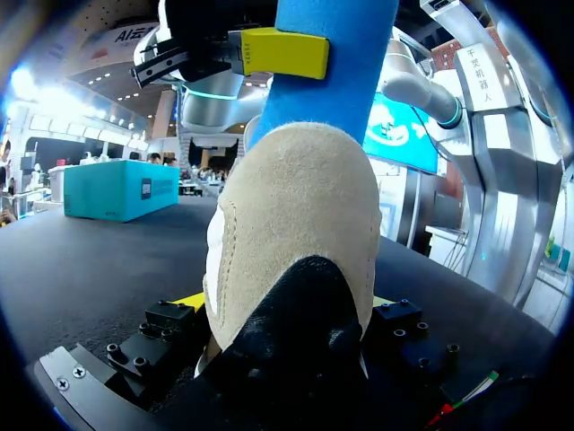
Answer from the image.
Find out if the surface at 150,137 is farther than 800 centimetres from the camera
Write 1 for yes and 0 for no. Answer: 0
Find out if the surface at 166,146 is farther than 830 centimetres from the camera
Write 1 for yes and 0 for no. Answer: 0
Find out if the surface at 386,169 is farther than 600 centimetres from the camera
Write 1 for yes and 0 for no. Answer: 0
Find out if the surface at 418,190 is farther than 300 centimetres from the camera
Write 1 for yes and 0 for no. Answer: 0
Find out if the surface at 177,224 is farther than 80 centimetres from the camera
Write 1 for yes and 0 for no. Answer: 0
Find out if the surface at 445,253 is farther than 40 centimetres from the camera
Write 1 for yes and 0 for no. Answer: 1
